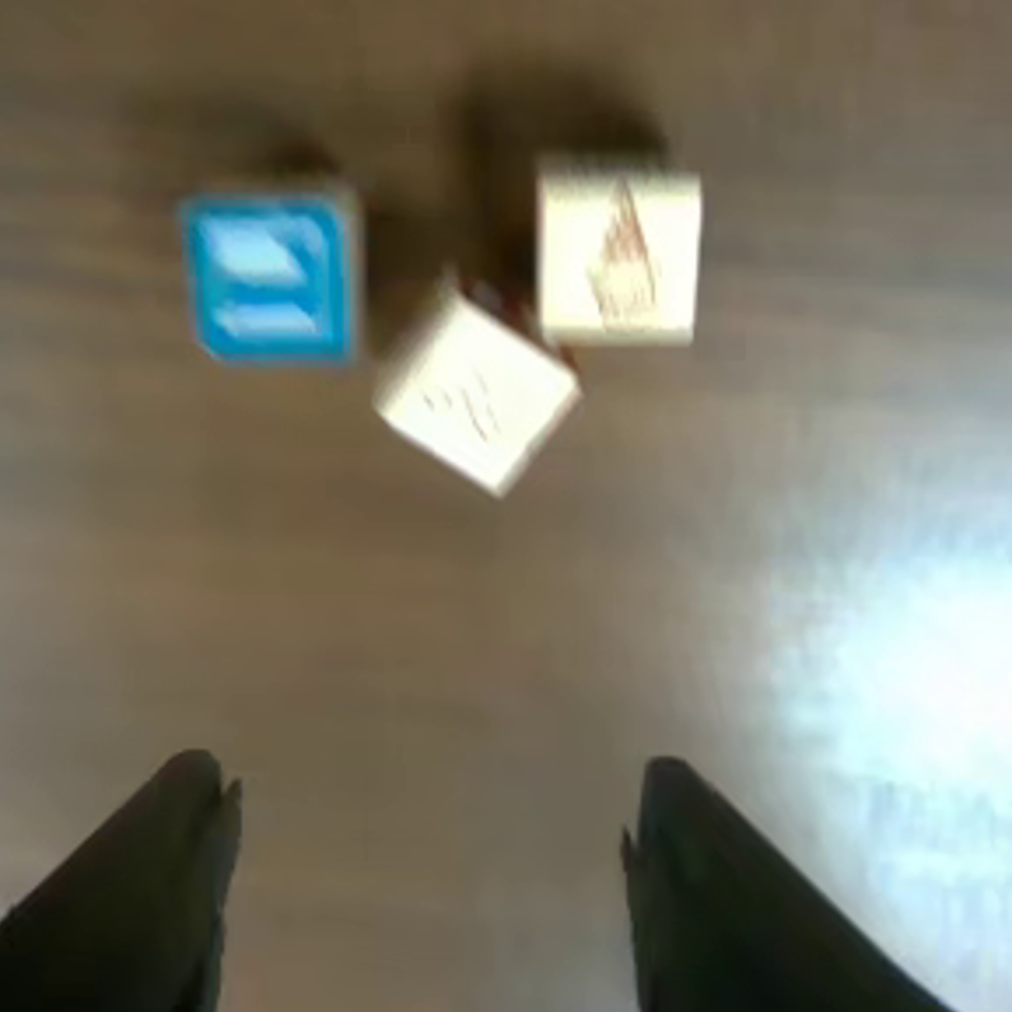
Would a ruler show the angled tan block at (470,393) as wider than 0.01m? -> Yes.
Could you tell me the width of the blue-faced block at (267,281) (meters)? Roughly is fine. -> 0.03m.
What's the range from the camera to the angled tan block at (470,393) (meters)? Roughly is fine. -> 0.24m.
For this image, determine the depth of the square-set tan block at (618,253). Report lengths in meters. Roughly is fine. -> 0.23m.
